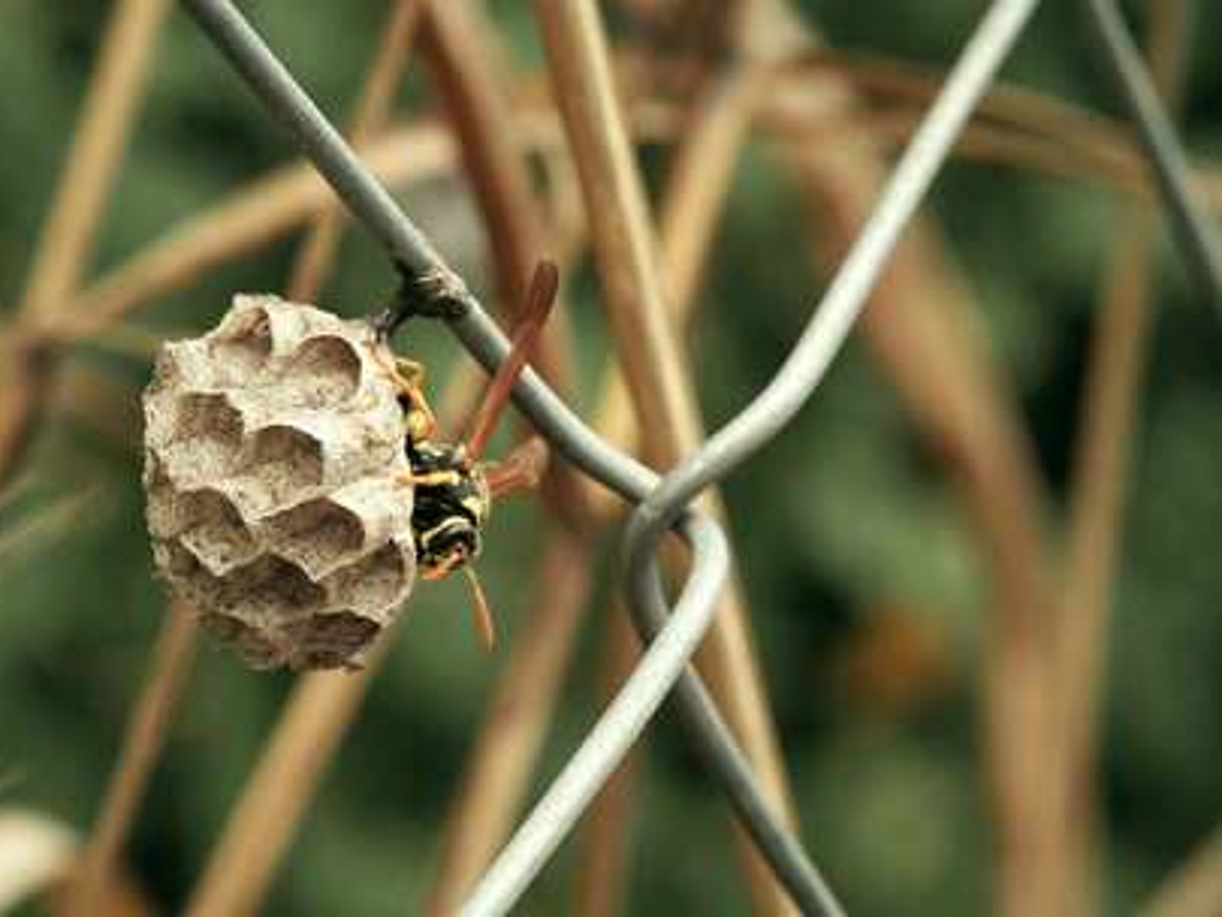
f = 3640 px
Prompt: At what distance from the camera does the wasp @ (463,463) appear?
A. 15.1 cm
B. 26.4 cm
C. 46.0 cm
Response: B.

